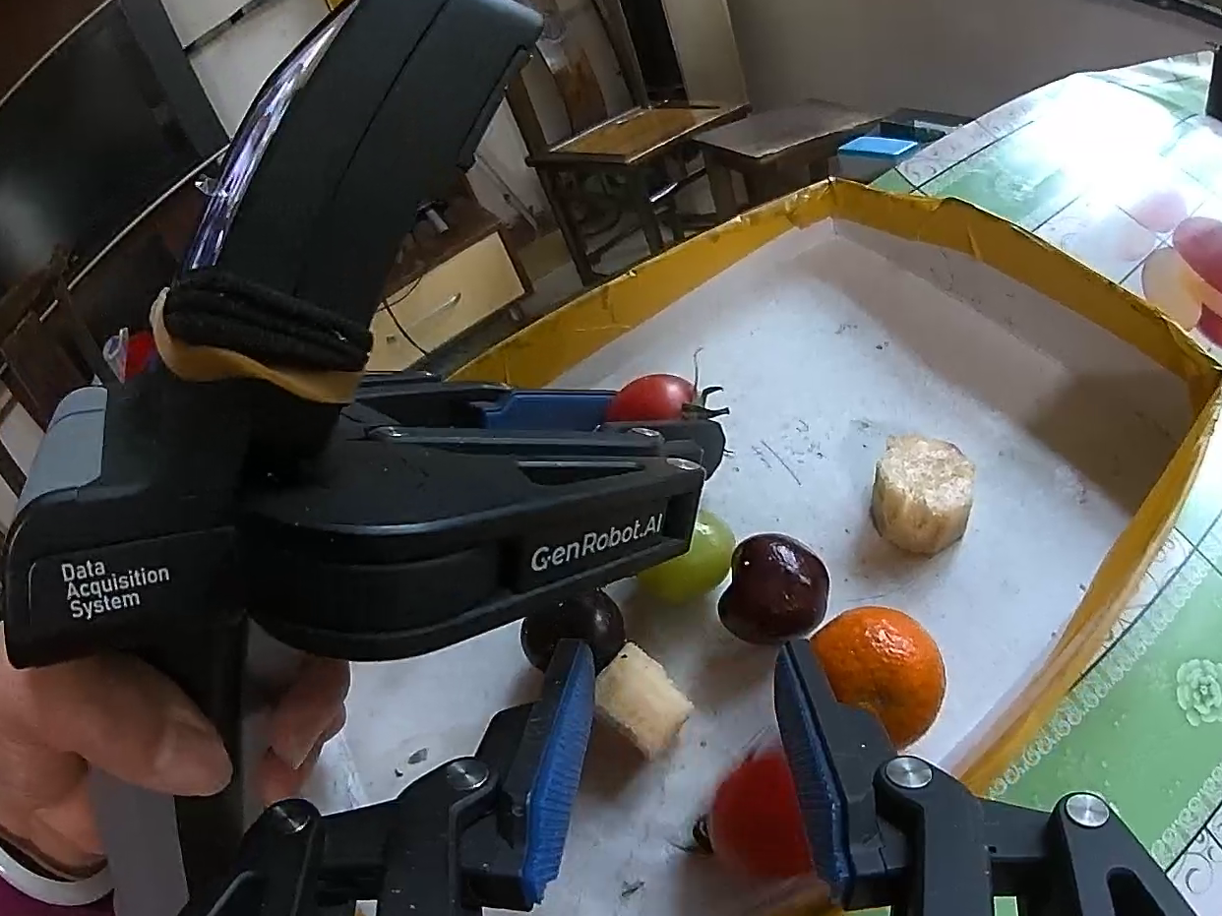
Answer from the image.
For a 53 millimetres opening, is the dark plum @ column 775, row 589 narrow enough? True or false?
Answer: True
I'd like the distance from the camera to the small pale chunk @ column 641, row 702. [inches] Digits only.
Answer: 5
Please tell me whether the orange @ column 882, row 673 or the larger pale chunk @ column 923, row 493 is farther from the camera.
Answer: larger pale chunk
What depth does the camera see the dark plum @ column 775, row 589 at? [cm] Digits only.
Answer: 15
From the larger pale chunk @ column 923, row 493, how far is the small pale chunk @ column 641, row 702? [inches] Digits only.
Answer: 4
